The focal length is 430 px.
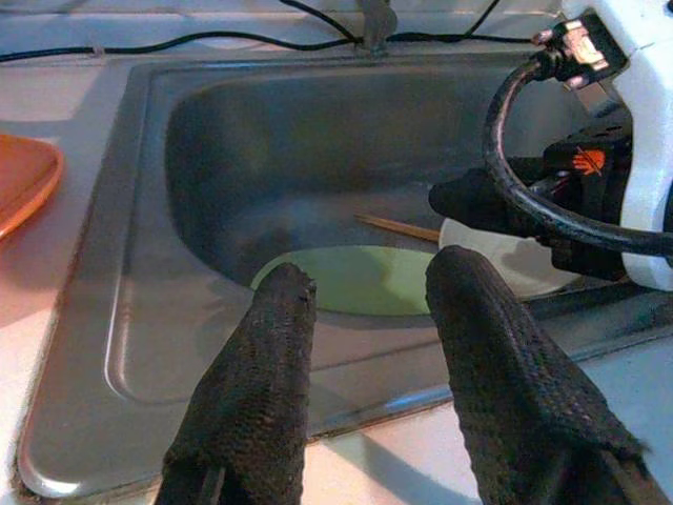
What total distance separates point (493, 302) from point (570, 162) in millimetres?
127

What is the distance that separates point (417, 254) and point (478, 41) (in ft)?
1.013

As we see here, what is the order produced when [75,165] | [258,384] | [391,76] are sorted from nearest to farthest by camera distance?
[258,384], [75,165], [391,76]

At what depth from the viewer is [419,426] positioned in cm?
12.8

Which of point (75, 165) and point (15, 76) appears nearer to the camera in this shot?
point (75, 165)

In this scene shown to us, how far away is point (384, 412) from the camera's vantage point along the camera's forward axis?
13.0 cm

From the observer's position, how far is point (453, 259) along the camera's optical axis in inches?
3.71

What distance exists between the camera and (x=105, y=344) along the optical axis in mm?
151

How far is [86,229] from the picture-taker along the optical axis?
0.676 feet

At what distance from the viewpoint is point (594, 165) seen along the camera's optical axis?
0.539ft

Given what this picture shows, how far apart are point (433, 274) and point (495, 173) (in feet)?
0.160

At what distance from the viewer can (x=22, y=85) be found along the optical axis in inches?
14.24

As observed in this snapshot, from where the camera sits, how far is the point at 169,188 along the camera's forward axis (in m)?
0.257

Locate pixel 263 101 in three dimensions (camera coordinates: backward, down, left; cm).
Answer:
(-42.2, -15.4, 7.3)

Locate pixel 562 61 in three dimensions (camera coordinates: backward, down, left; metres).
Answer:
(-0.143, -0.066, -0.076)

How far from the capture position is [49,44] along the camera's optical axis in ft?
1.375

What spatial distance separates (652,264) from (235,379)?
0.483 ft

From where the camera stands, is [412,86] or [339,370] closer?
[339,370]

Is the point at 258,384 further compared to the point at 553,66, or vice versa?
the point at 553,66

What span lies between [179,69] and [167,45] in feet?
0.250

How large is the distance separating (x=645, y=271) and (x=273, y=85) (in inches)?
14.47

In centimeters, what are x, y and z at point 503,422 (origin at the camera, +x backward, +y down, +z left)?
(-6.5, 2.5, -2.5)

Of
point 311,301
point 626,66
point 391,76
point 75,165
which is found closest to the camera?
point 311,301
